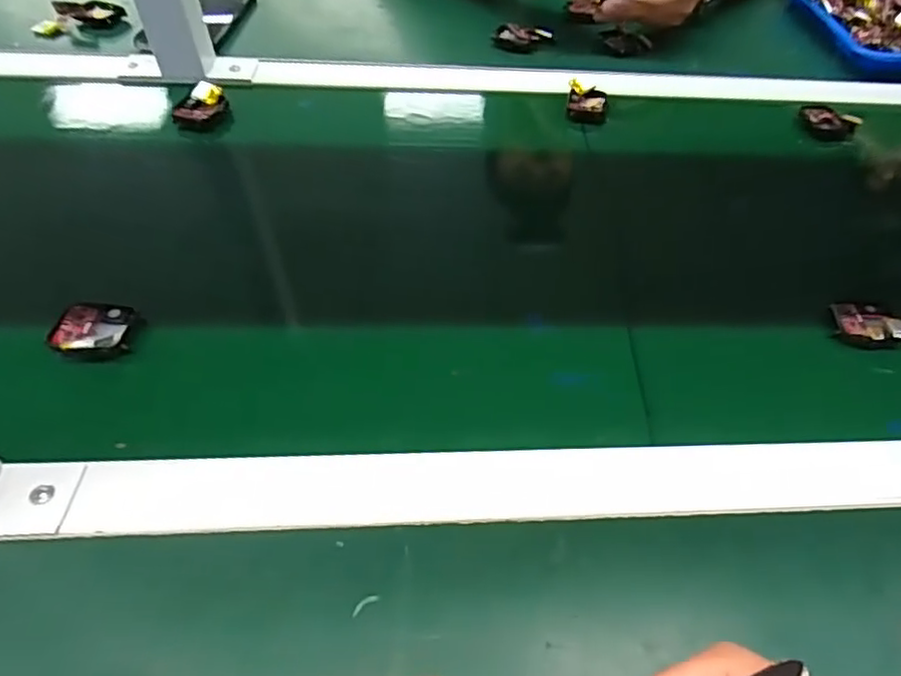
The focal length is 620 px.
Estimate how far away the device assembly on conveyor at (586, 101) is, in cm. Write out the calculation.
Edge pixels: (576, 78), (576, 123)
Physical size ≈ 4.3 cm
Size in pixels = 123 - 78 = 45 px
Depth = focal length * physical size / size in pixels = 620 * 4.3 / 45 = 59.2 cm
